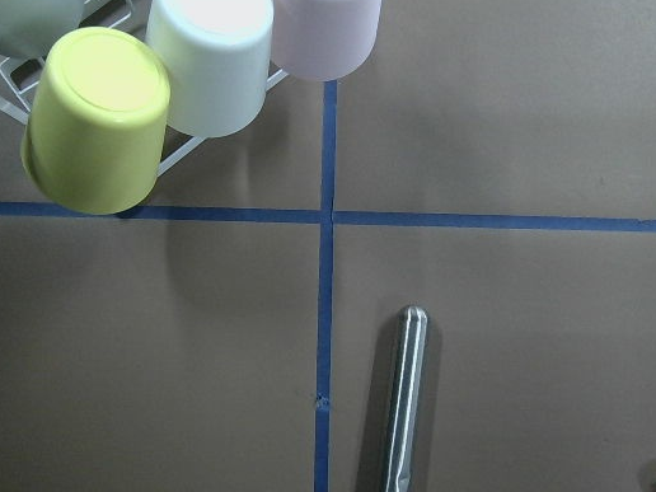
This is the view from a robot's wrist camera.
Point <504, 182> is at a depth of forty-four centimetres.
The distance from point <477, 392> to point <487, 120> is twenty centimetres.
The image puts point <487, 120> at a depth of forty-four centimetres.
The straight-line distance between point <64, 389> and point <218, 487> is thirteen centimetres.
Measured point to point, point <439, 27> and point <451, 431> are thirty centimetres apart.
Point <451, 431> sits forty-two centimetres from the camera.
